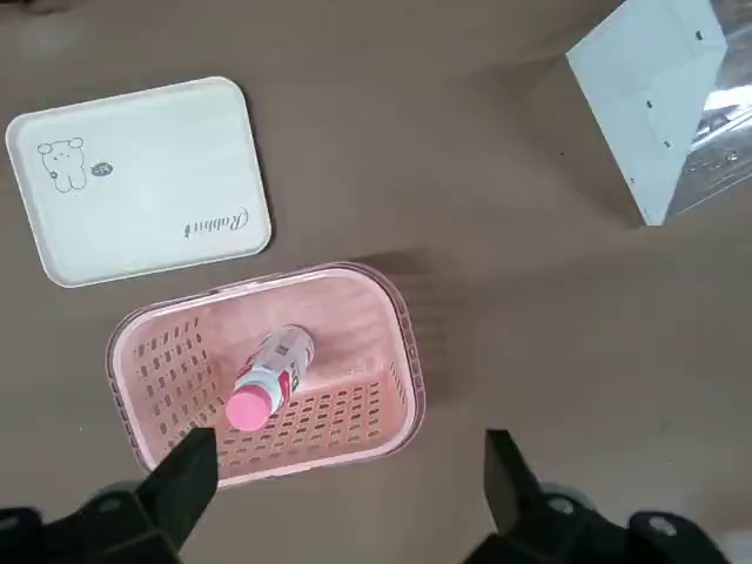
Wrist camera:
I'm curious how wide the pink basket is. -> 0.200 m
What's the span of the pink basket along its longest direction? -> 0.298 m
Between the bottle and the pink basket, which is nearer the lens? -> the bottle
